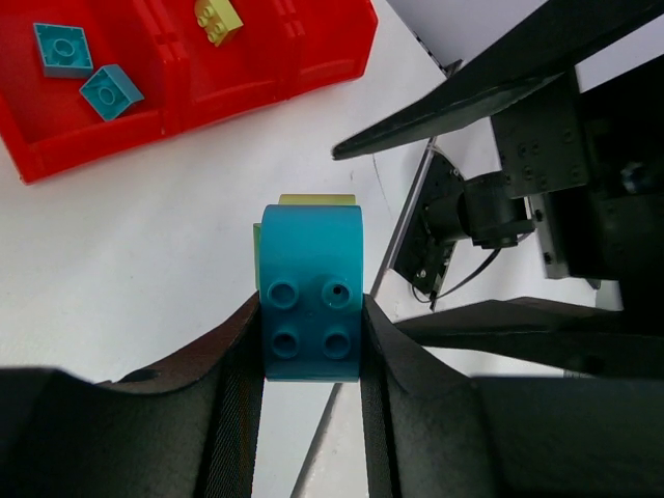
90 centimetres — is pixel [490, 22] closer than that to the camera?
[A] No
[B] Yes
[B]
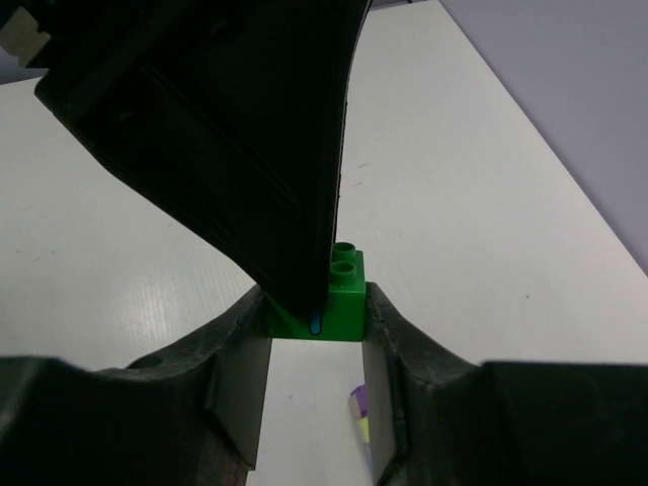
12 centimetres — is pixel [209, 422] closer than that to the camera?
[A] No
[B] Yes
[B]
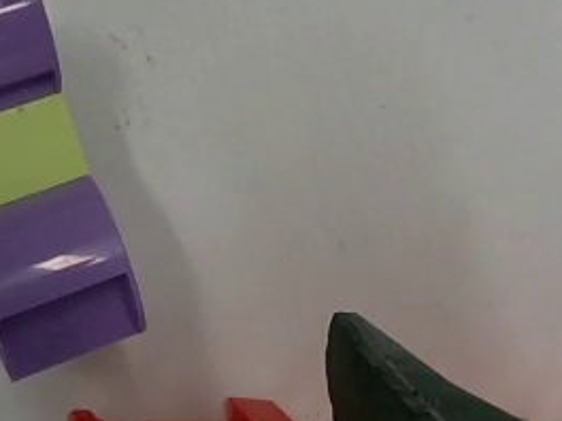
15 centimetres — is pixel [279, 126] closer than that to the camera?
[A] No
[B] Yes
[A]
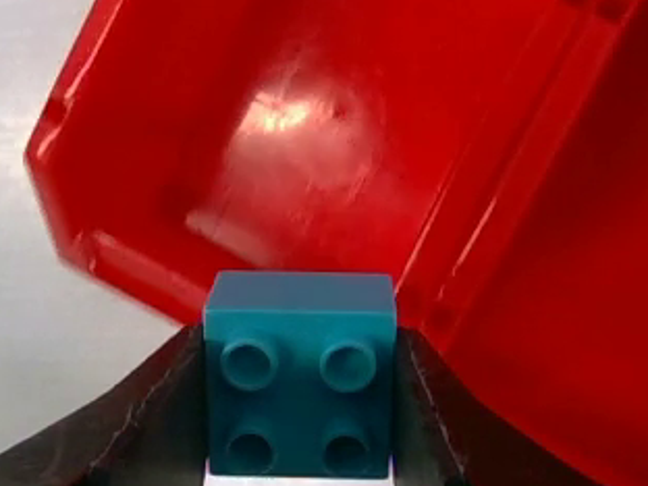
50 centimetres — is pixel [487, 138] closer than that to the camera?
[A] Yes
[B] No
[A]
